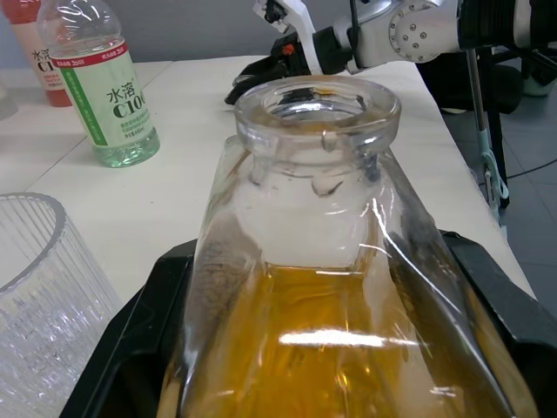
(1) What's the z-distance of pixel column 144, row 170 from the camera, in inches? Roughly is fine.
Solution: 13 inches.
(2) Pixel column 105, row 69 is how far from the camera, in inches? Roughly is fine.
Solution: 11 inches.
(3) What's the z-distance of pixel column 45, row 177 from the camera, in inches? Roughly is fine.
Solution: 13 inches.
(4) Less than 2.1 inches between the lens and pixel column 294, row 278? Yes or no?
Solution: No.
